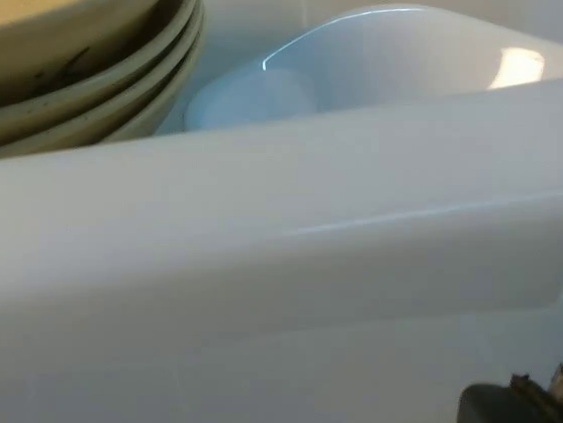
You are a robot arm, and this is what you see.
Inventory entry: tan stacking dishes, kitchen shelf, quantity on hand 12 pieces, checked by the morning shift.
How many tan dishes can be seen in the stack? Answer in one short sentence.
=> There are four tan dishes in the stack.
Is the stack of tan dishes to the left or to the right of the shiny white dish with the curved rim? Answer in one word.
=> Left
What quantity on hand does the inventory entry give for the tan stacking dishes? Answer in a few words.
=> 12 pieces
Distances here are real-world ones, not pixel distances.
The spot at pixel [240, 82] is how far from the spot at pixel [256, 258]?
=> 177 millimetres
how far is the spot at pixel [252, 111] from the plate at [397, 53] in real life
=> 63 millimetres
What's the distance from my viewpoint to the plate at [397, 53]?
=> 328 millimetres
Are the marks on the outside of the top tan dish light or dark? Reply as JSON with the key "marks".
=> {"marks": "dark"}
